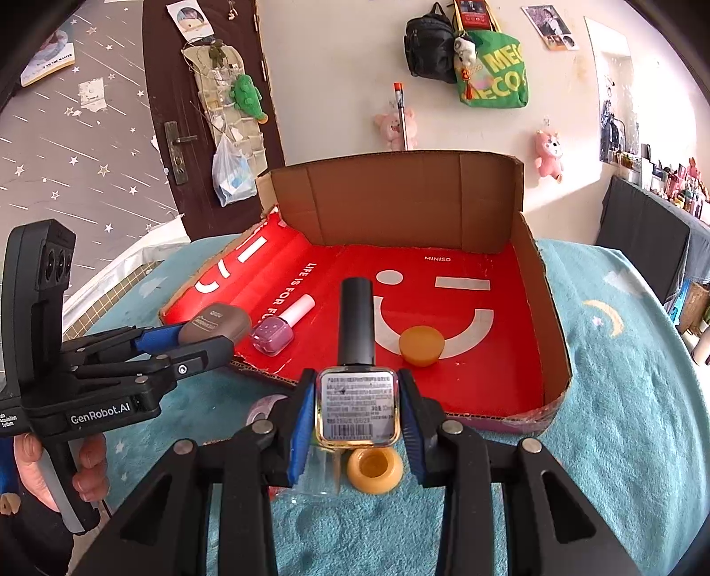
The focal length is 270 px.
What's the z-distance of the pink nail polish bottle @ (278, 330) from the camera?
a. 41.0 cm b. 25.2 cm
b
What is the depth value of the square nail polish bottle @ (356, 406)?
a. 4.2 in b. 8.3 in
a
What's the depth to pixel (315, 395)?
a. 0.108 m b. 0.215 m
a
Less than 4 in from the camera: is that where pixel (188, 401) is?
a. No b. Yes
a
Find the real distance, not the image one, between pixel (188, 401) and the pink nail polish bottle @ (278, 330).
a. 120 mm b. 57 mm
a
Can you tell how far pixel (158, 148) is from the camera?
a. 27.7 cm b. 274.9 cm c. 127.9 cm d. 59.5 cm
d
